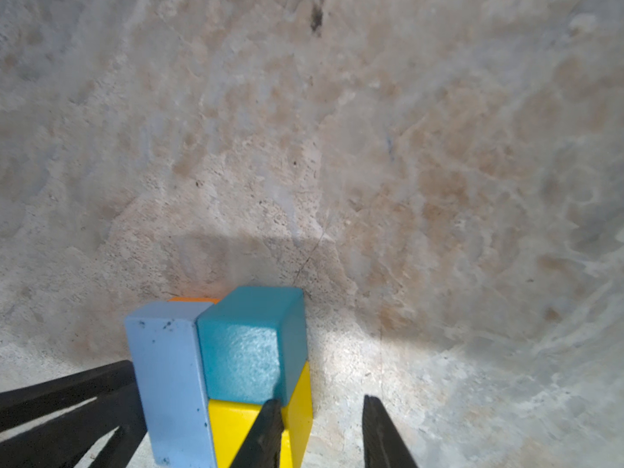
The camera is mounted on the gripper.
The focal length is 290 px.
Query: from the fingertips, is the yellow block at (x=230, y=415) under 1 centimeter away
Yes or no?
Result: No.
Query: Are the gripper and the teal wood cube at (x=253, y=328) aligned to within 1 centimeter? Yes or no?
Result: No.
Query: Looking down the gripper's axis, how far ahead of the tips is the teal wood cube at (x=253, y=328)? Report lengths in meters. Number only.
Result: 0.011
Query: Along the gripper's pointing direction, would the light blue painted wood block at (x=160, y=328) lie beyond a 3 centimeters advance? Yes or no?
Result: No.
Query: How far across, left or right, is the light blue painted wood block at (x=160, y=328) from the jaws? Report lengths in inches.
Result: 2.1 left
